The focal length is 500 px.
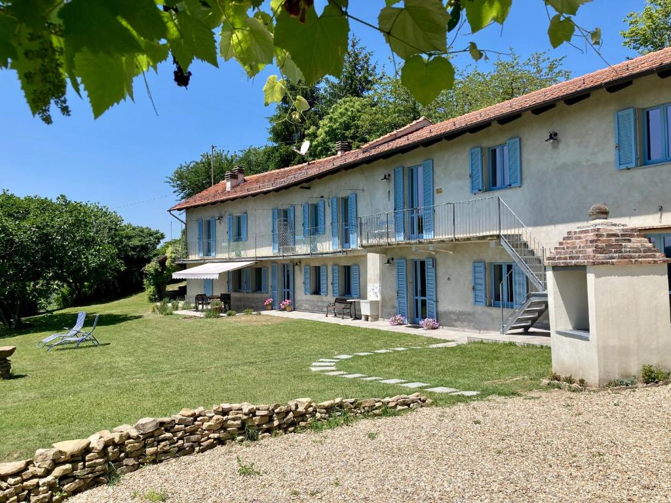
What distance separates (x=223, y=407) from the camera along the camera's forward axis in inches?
248

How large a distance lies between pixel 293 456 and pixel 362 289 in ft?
53.0

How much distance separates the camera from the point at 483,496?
4.18 m

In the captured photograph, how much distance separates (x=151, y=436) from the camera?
5730 mm

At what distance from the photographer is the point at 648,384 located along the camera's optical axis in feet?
25.1

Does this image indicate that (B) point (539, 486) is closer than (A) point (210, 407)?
Yes

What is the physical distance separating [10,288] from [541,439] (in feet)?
71.6

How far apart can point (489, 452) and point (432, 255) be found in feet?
41.8

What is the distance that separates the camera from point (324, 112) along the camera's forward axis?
4169 cm

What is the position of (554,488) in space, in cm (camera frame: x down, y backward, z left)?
(204, -430, -188)

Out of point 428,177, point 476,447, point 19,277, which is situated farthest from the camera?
point 19,277

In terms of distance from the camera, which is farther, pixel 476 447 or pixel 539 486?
pixel 476 447

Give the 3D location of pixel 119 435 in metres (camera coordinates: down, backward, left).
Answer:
(2.02, -5.48, 2.37)

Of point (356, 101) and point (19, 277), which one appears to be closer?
point (19, 277)

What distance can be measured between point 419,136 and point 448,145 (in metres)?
1.16

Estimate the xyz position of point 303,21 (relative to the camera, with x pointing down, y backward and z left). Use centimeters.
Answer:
(-59, -128, 8)

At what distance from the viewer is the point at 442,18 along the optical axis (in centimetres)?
129

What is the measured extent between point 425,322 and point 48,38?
1700 cm

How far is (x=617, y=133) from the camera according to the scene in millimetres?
12008

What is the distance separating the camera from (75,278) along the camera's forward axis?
74.9 ft

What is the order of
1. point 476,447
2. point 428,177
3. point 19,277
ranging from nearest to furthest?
point 476,447
point 428,177
point 19,277

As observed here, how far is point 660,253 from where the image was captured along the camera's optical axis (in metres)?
8.11

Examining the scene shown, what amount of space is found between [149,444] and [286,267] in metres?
20.9
